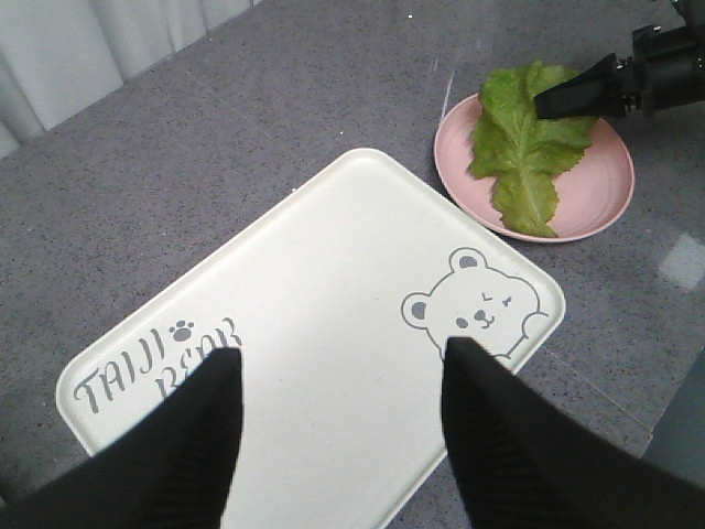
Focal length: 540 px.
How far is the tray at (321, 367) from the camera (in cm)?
46.1
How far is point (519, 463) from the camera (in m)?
0.078
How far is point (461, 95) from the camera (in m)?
0.634
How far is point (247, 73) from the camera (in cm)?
65.5
